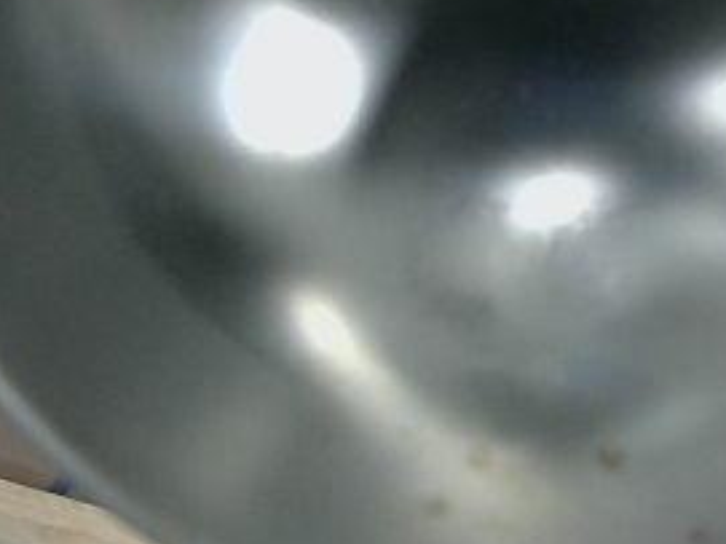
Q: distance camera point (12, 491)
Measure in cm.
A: 53.1 centimeters
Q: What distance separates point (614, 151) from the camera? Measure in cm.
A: 12.4 centimeters
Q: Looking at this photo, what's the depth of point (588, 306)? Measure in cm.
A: 12.0 centimeters
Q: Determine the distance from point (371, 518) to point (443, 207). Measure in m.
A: 0.032 meters
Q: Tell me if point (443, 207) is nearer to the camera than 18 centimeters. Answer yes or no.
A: yes
